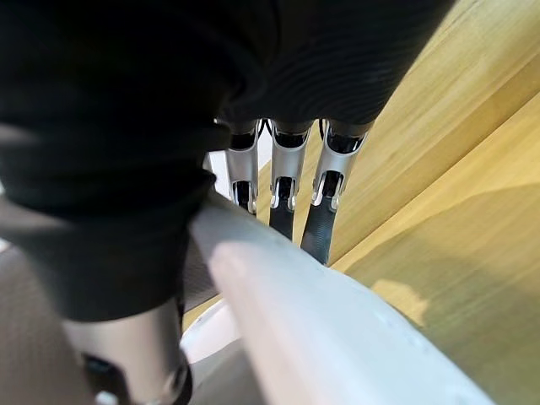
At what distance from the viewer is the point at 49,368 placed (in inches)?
2.59

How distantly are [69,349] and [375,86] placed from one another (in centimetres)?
10.6

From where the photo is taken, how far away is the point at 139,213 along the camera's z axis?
1.88 inches

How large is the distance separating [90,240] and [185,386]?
1.94 inches

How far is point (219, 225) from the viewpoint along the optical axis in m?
0.065

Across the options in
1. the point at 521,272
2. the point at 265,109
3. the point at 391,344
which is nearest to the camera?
the point at 391,344

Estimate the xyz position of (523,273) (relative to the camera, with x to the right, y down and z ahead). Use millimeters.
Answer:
(96, 23, 92)

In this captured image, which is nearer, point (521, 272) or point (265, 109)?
point (265, 109)

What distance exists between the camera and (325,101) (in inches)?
2.71

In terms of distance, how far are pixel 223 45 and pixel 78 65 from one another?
0.069 feet

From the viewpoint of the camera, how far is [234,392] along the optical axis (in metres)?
0.112

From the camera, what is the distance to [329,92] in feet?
0.214

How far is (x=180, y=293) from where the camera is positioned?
6.5 cm

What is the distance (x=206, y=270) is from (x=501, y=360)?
95 mm

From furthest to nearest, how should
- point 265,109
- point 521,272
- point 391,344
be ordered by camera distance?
point 521,272, point 265,109, point 391,344

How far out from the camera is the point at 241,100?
2.44 inches

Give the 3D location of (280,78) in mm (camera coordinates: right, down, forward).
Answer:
(4, -31, 58)

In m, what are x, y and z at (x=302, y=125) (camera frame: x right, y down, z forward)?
(0.016, -0.036, 0.105)

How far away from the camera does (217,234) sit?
6.3 cm

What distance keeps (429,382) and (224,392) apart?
0.101m

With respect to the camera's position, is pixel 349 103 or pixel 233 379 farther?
pixel 233 379

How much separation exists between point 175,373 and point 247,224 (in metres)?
0.044

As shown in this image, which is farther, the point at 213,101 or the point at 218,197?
the point at 218,197
